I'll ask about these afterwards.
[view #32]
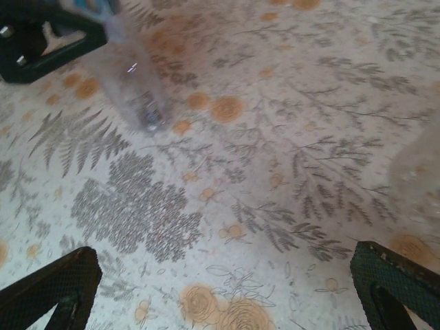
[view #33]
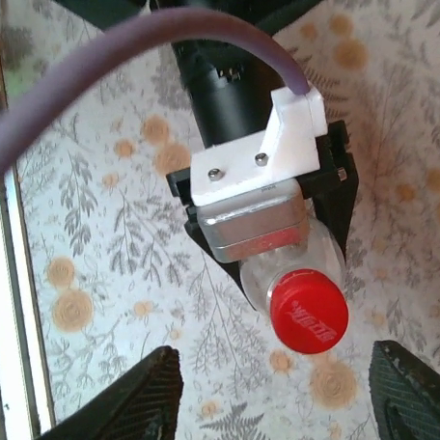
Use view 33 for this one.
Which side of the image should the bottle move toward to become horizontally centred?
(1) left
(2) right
1

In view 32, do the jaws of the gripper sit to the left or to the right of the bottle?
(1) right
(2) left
1

